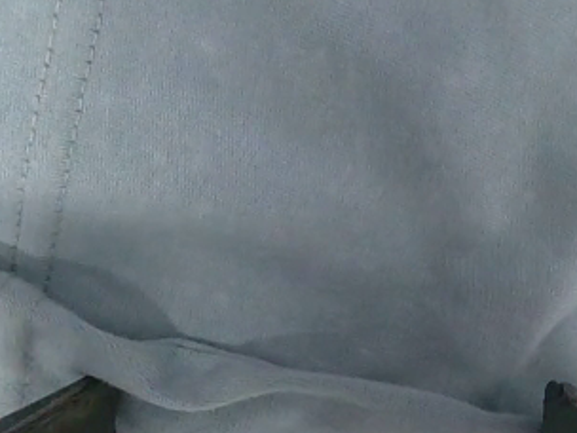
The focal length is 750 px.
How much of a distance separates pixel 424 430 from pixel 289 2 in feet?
0.293

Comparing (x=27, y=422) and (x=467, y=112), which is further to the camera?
(x=467, y=112)

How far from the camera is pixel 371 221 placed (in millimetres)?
144

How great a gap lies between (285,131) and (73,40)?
0.039 m

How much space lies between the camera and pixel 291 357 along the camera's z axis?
0.153 metres

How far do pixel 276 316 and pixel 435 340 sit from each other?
0.111ft

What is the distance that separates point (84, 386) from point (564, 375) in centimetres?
9.9

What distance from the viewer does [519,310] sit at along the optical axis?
150mm

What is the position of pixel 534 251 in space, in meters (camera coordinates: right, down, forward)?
(0.050, 0.007, 0.146)

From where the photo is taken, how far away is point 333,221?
0.144 metres

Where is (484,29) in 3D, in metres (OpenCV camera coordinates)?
(0.035, -0.033, 0.133)

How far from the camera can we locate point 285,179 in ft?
0.464

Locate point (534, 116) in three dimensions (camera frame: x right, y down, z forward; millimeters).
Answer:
(46, -19, 138)

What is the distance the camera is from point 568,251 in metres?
0.147

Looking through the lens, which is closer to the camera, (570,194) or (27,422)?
(27,422)

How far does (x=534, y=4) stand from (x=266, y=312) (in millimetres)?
76

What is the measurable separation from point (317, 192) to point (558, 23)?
0.053m

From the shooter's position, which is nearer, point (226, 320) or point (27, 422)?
point (27, 422)

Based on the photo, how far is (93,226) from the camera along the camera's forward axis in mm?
143

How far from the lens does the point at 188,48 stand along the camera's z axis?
134 mm

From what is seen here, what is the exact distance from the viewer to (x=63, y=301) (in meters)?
0.147
